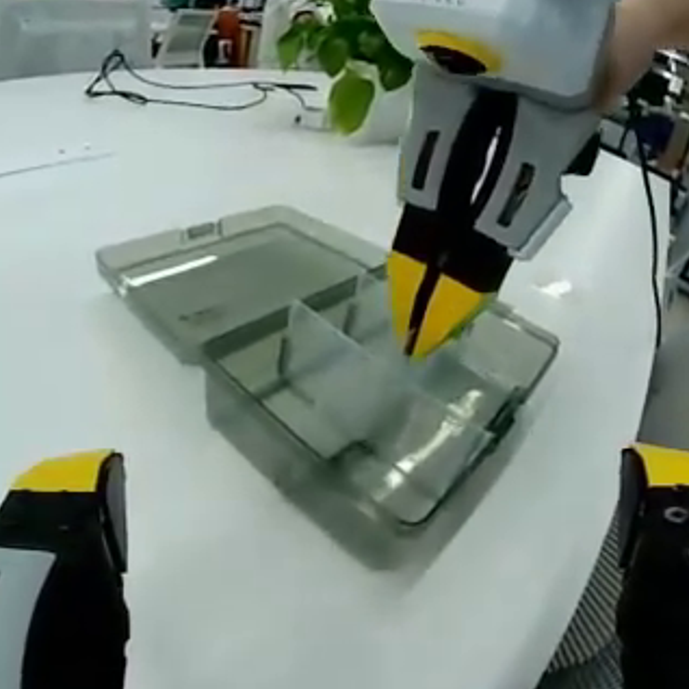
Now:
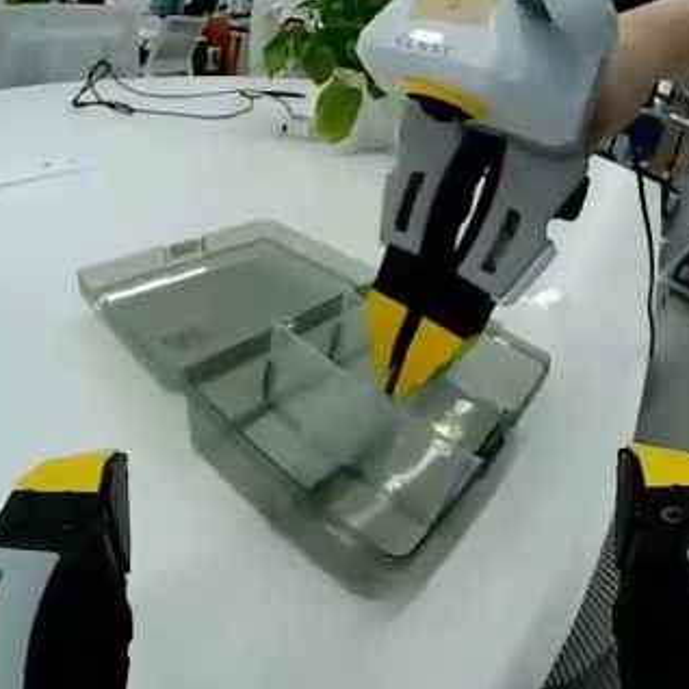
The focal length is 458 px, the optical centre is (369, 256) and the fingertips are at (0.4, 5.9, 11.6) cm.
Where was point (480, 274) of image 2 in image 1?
[497, 227]
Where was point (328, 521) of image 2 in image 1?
[343, 491]
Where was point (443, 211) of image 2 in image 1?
[458, 168]
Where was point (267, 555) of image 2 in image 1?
[280, 527]
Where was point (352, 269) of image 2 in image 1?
[365, 252]
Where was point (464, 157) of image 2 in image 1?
[477, 114]
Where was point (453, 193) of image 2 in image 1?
[468, 152]
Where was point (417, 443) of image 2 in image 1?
[429, 420]
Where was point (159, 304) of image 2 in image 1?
[176, 286]
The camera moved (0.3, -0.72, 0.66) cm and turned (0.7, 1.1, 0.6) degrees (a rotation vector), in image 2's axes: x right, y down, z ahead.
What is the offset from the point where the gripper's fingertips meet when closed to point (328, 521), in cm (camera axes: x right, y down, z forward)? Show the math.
In image 1: (343, 491)
Lens distortion: too large to triangulate
Depth ≈ 13.3 cm
Right of the camera ≈ -1.4 cm
Down from the camera ≈ 8.8 cm
From the fingertips = (right, down, depth) − fingertips = (-1.4, 8.8, 13.3) − (0.4, 5.9, 11.6) = (-1.8, 2.9, 1.7) cm
Would closing now pinch that exact spot? no
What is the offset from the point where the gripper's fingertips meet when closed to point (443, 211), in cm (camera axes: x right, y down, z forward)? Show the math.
In image 1: (458, 168)
Lens distortion: too large to triangulate
Depth ≈ 19.0 cm
Right of the camera = (x − centre x) × depth ÷ focal length = (443 − 369) × 19.0 ÷ 458 = 3.1 cm
Down from the camera = (y − centre y) × depth ÷ focal length = (211 − 256) × 19.0 ÷ 458 = -1.9 cm
From the fingertips = (right, down, depth) − fingertips = (3.1, -1.9, 19.0) − (0.4, 5.9, 11.6) = (2.7, -7.8, 7.4) cm
Would closing now pinch that exact spot? no
